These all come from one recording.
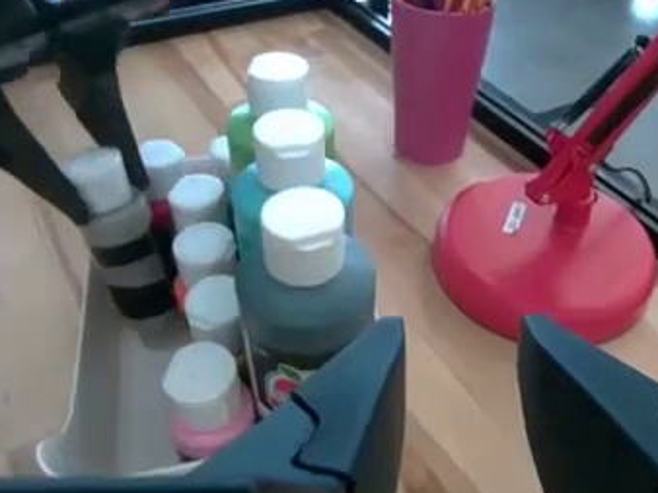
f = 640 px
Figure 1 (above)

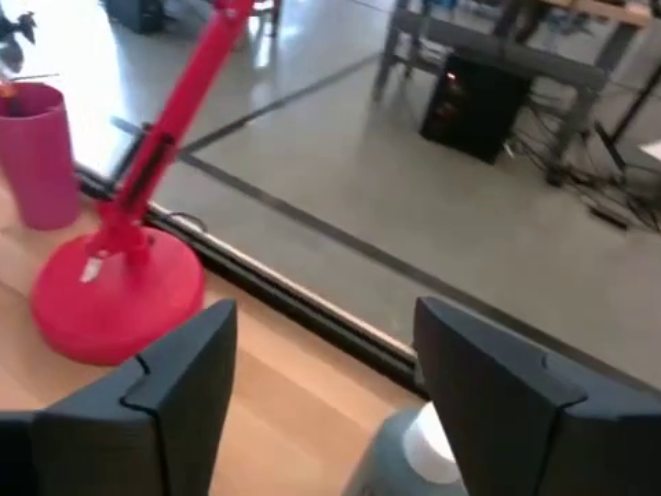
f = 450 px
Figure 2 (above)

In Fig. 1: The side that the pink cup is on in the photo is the right.
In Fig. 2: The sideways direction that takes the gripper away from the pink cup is right.
